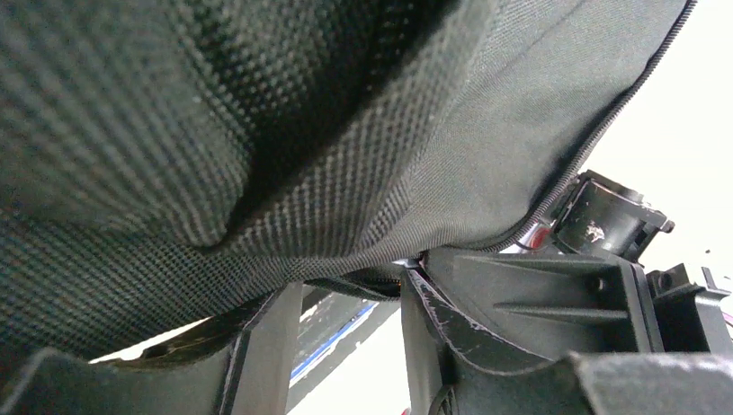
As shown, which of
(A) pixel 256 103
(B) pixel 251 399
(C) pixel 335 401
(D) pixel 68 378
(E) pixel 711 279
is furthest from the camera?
(C) pixel 335 401

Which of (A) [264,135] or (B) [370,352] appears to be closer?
(A) [264,135]

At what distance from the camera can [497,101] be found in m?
0.15

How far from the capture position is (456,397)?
0.06 m

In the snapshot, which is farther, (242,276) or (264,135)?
(242,276)

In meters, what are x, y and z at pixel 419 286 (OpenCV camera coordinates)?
(0.016, 0.024, 0.117)

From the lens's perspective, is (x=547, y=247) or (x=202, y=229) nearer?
(x=202, y=229)

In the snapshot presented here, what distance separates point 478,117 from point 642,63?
0.390 feet

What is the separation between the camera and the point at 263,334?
0.316 feet

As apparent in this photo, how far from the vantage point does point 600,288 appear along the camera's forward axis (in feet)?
0.51

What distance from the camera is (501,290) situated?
0.509 feet

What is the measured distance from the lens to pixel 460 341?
0.08m

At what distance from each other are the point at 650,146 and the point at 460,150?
0.62m

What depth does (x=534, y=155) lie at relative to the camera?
0.18 metres

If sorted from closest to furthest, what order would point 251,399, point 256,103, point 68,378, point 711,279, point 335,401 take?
1. point 68,378
2. point 256,103
3. point 251,399
4. point 711,279
5. point 335,401

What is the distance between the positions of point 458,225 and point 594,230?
28.7 cm

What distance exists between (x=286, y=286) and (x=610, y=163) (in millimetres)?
706

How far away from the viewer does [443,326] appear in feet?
0.29

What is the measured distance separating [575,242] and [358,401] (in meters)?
0.31

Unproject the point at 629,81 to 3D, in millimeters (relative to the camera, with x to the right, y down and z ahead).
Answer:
(133, -64, 194)

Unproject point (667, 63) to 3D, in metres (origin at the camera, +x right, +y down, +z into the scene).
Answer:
(0.423, -0.202, 0.536)

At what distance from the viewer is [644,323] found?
140mm

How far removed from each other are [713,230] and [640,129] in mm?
192
